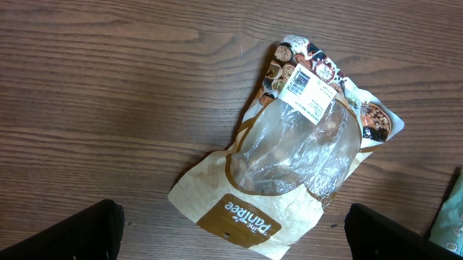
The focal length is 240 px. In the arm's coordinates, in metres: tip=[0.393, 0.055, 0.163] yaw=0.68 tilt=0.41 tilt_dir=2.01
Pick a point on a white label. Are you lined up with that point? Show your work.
White label: pixel (307, 93)
Going straight down, the gripper lands at: (216, 152)
Offset right in the picture ≈ 0.082 m
Offset up in the picture ≈ 0.062 m
Picture right, in the arm's axes = (cos(yaw), sin(yaw)) = (cos(0.68), sin(0.68)) = (0.778, 0.629)
Picture up, in the arm's axes = (-sin(yaw), cos(yaw)) = (-0.629, 0.778)
Move = offset right × picture right + offset up × picture up = 0.082 × (0.778, 0.629) + 0.062 × (-0.629, 0.778) = (0.025, 0.100) m
Goal = tip + move = (0.393, 0.055) + (0.025, 0.100) = (0.418, 0.155) m
Length of the move = √(0.025² + 0.100²) = 0.103 m
Lined up (within 0.02 m)? 0.103 ≥ 0.02, so no
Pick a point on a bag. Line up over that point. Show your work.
Bag: pixel (255, 193)
Going straight down, the gripper lands at: (216, 152)
Offset right in the picture ≈ 0.035 m
Offset up in the picture ≈ -0.033 m
Picture right, in the arm's axes = (cos(yaw), sin(yaw)) = (cos(0.68), sin(0.68)) = (0.778, 0.629)
Picture up, in the arm's axes = (-sin(yaw), cos(yaw)) = (-0.629, 0.778)
Move = offset right × picture right + offset up × picture up = 0.035 × (0.778, 0.629) + (-0.033) × (-0.629, 0.778) = (0.048, -0.004) m
Goal = tip + move = (0.393, 0.055) + (0.048, -0.004) = (0.441, 0.051) m
Length of the move = √(0.048² + (-0.004)²) = 0.048 m
Lined up already (within 0.02 m)? 0.048 ≥ 0.02, so no
